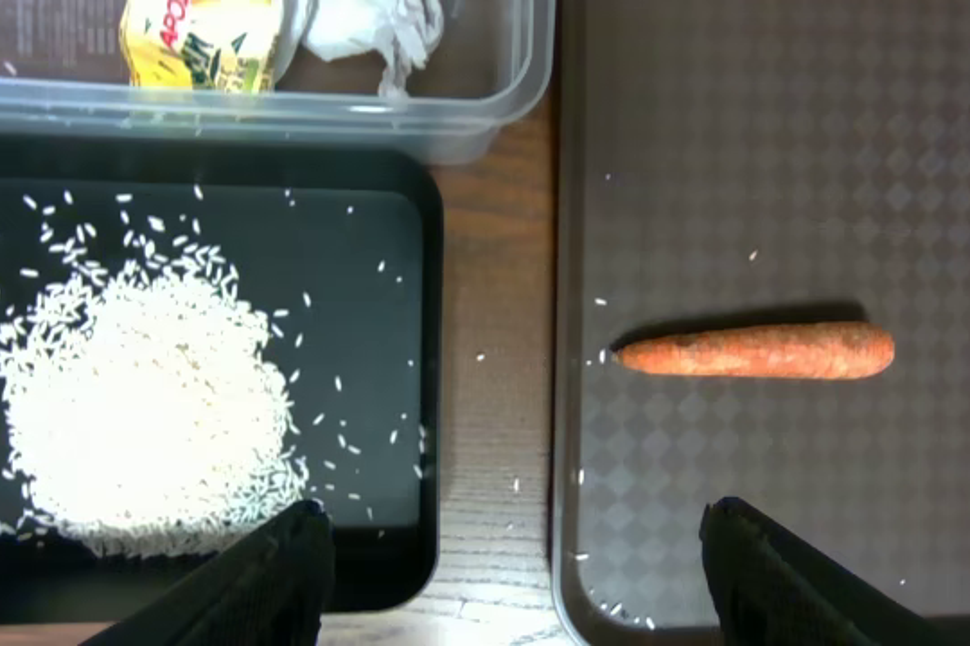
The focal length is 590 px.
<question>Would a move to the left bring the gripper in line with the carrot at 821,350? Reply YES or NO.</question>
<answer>NO</answer>
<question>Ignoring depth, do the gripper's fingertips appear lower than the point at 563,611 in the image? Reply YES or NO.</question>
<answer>NO</answer>
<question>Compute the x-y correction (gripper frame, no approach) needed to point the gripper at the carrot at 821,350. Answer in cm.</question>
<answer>right 14.1 cm and down 5.5 cm</answer>
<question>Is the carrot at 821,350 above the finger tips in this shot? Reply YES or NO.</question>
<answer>YES</answer>
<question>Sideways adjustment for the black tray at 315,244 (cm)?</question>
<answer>left 8.9 cm</answer>
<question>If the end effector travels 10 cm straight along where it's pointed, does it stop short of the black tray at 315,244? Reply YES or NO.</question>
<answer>YES</answer>
